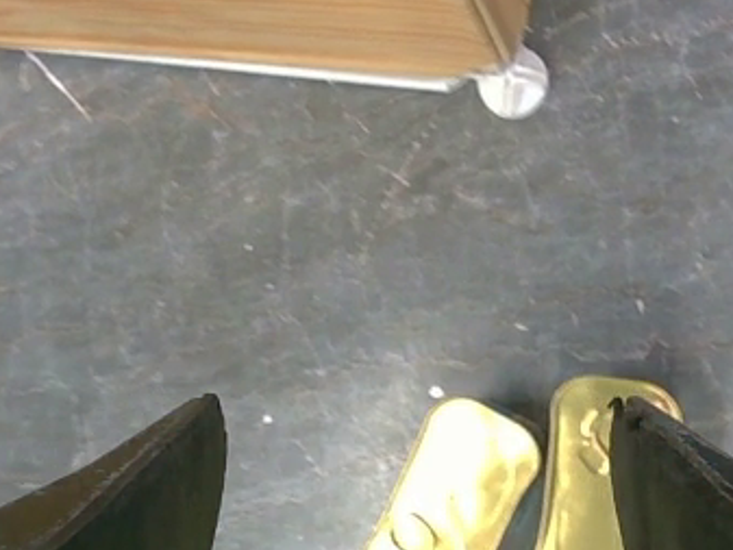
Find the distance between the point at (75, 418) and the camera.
0.516 m
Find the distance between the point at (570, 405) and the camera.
0.366 m
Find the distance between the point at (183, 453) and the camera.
0.123 m
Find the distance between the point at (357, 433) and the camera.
0.450 m
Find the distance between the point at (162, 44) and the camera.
0.486 m
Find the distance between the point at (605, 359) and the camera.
0.409 m
